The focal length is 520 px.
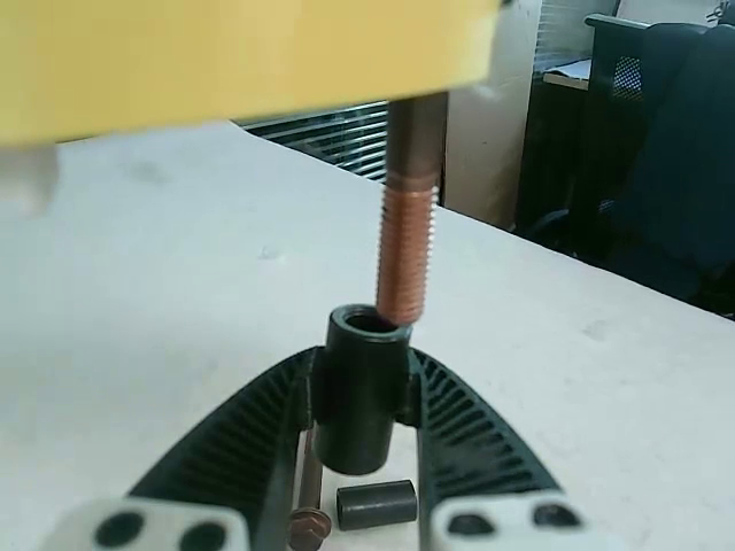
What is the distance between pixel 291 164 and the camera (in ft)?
2.190

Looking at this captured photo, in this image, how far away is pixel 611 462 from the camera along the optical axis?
295 mm

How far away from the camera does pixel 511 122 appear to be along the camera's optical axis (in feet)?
6.272

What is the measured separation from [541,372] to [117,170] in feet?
1.682

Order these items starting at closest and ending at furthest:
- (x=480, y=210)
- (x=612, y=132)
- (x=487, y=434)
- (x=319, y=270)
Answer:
(x=487, y=434) → (x=319, y=270) → (x=612, y=132) → (x=480, y=210)

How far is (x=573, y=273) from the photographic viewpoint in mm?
492

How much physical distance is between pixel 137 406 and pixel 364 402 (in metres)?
0.216

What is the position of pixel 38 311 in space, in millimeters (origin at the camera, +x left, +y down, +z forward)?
(235, 24, 359)

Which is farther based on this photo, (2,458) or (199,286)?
(199,286)

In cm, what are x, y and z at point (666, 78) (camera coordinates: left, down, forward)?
(-27.8, -19.1, 50.1)

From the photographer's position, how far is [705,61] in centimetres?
46.4

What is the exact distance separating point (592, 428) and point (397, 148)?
271mm

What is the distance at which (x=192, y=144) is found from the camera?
701mm

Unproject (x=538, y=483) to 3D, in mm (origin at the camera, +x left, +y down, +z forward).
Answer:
(-27, 35, 88)

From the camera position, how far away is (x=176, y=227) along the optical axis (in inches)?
19.15

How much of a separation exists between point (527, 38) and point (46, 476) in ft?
6.164

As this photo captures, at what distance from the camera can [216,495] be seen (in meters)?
0.084

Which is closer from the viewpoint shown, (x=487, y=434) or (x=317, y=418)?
(x=487, y=434)

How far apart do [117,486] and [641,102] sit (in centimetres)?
57.6

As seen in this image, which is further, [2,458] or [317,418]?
[2,458]

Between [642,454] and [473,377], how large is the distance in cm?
10.6

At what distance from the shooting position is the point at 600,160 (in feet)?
2.108

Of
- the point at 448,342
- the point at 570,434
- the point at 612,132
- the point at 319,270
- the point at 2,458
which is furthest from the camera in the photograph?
the point at 612,132
